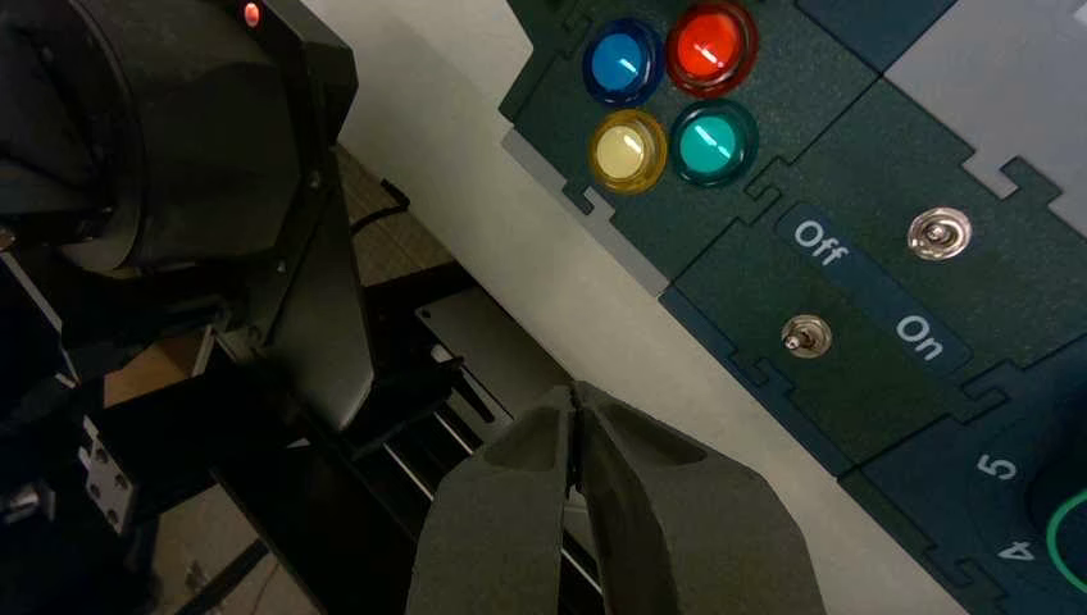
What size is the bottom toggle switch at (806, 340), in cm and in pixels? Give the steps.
Real size ≈ 1.7 cm
Edges: (806, 314), (806, 358)
Size in the image = 358 - 314 = 44 px
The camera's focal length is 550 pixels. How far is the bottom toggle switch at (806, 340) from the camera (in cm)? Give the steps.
Depth = focal length * real size / size in the image = 550 * 1.7 / 44 = 21.2 cm
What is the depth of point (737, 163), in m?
0.200
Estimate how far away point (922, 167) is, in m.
0.177
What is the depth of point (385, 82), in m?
0.388
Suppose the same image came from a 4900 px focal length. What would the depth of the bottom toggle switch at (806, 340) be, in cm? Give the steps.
Depth = focal length * real size / size in the image = 4900 * 1.7 / 44 = 189.3 cm
